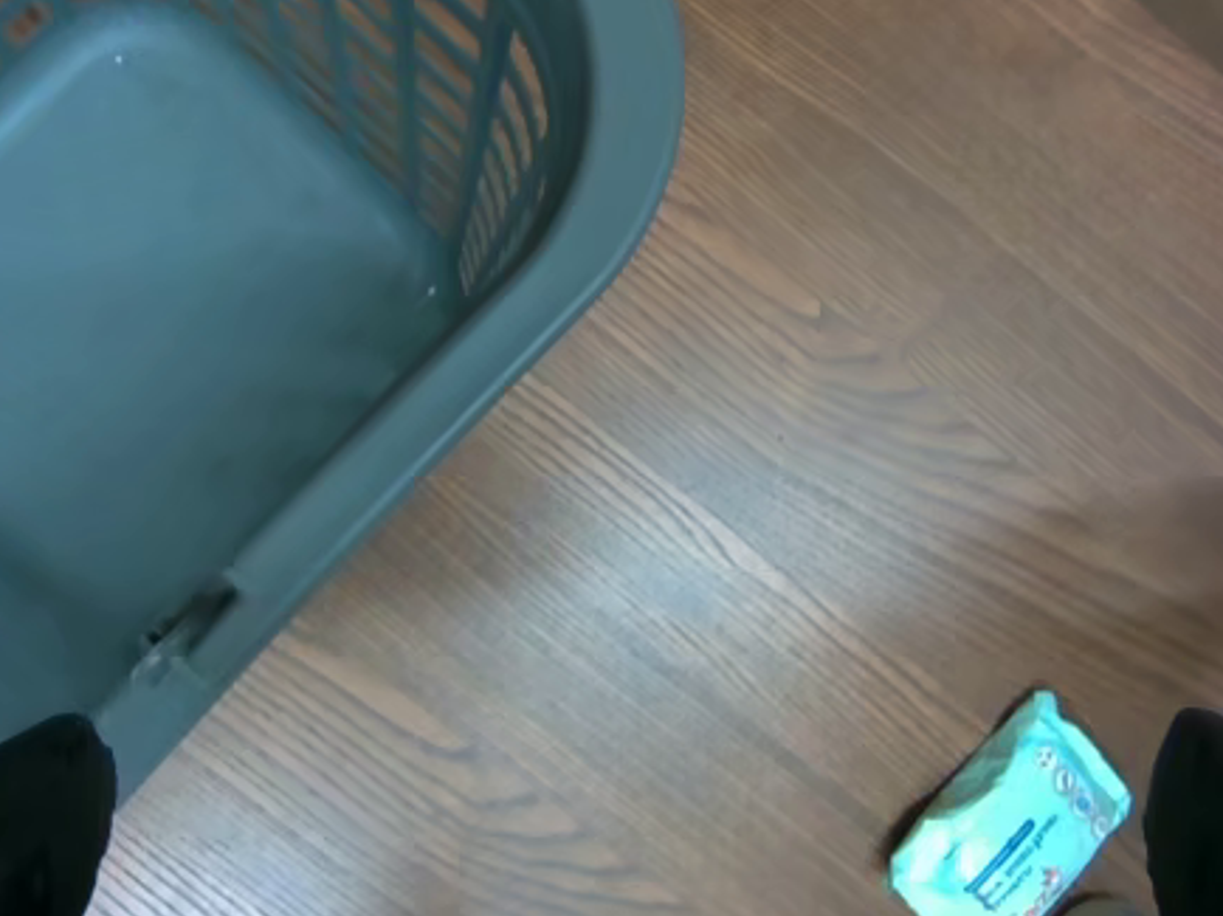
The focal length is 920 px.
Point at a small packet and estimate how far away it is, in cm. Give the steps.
Position in the image: (998, 849)
Endpoints: (953, 776), (1072, 883)
Apparent size = sqrt((1072 - 953)**2 + (883 - 776)**2) = 160 px
True size ~ 7.5 cm
Distance = focal length * true size / apparent size = 920 * 7.5 / 160 = 43.1 cm
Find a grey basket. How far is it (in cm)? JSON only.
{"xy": [173, 201], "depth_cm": 44.0}
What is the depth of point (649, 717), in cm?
45.7
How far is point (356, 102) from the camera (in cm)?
37.0
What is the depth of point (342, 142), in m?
0.435
